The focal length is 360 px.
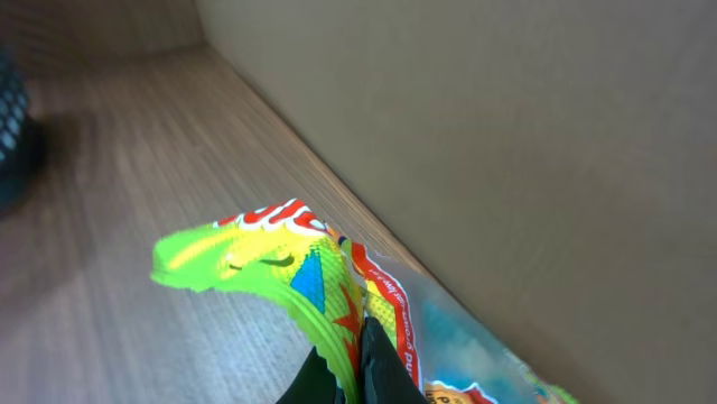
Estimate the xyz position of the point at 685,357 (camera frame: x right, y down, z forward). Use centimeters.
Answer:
(13.4, 6.3, 14.6)

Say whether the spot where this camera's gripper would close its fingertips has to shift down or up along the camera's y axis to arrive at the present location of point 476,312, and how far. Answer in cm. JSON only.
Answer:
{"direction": "down", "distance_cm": 4.7}

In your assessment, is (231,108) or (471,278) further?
(231,108)

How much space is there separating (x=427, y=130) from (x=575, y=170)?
97mm

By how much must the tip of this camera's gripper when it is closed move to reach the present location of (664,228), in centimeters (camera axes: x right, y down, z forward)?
(11.4, -2.5, 3.7)

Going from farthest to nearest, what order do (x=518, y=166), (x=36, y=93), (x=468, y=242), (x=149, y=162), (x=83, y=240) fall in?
1. (x=36, y=93)
2. (x=149, y=162)
3. (x=83, y=240)
4. (x=468, y=242)
5. (x=518, y=166)

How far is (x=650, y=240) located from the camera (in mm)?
138

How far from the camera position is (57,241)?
327 millimetres

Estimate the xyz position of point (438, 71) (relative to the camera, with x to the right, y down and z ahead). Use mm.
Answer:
(46, -72, 201)

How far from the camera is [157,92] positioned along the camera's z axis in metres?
0.533

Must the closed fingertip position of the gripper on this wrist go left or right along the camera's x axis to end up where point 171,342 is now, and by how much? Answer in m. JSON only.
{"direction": "left", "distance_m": 0.130}

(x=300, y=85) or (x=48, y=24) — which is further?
(x=48, y=24)

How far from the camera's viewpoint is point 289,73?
1.303 ft

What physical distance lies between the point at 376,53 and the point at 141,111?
0.397 metres

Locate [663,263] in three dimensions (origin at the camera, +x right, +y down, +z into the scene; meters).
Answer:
(0.118, 0.024, 0.137)

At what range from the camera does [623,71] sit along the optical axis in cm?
12.3

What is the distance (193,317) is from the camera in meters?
0.270

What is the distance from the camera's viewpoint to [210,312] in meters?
0.272

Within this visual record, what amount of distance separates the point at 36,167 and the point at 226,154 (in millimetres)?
215

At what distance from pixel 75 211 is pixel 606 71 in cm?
43.4

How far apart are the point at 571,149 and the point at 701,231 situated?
2.00 inches

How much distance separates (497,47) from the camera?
6.38 inches

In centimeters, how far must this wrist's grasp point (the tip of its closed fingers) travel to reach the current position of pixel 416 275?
20.2

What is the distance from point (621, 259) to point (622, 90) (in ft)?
0.234

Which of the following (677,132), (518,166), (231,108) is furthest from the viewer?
(231,108)

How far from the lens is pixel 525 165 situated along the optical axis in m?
0.175

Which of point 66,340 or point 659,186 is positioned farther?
point 66,340
